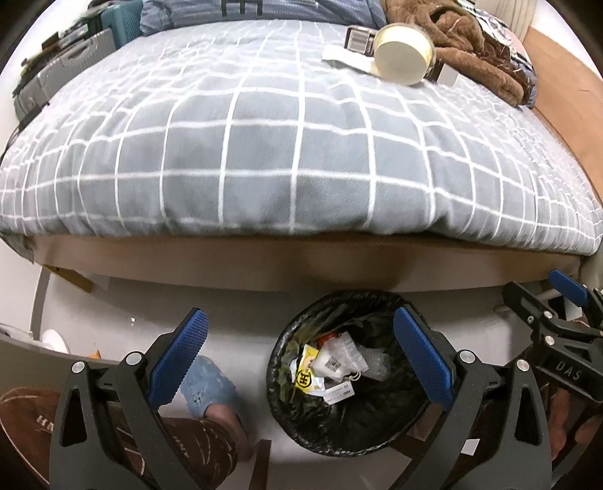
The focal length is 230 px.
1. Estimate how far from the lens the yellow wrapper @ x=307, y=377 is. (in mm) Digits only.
452
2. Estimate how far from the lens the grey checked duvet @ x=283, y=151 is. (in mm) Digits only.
138
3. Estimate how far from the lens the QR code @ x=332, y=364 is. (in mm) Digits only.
446
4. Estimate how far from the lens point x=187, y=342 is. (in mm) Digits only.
87
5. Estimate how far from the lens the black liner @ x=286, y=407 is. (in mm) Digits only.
295
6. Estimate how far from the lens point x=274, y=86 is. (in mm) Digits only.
151
